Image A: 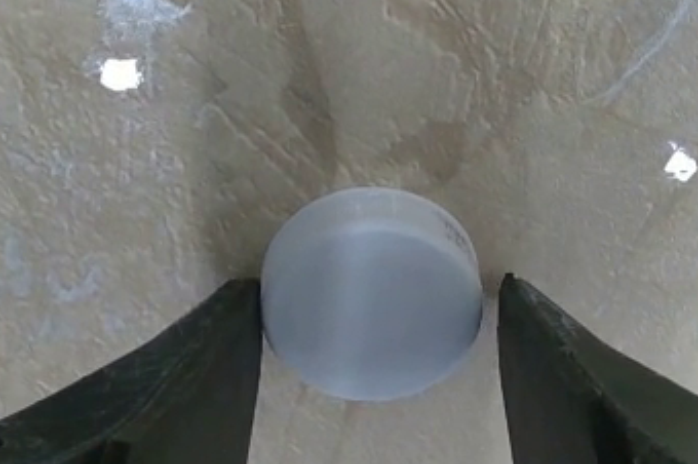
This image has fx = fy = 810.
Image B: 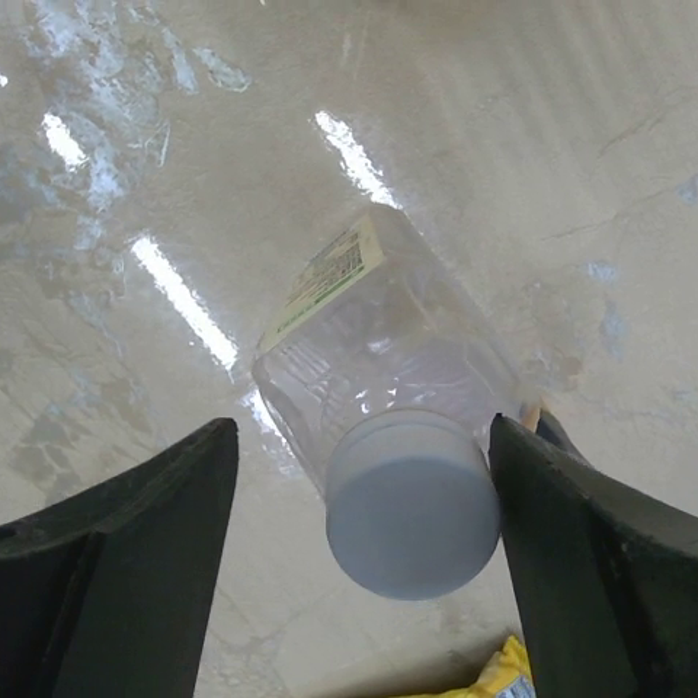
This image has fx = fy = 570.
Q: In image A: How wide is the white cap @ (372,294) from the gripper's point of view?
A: 0.039 meters.
